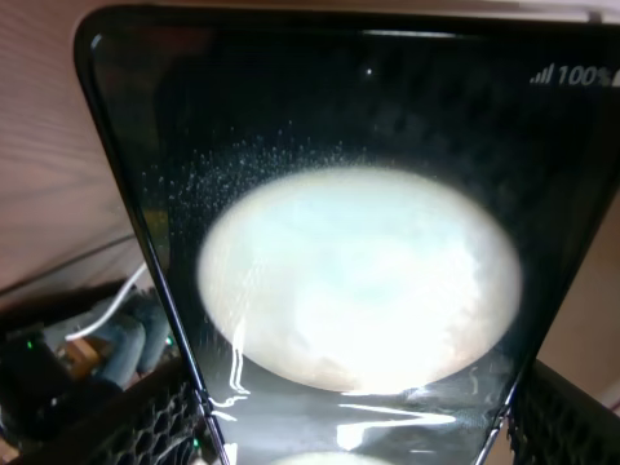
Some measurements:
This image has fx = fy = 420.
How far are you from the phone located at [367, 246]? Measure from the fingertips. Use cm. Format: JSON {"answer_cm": 4.1}
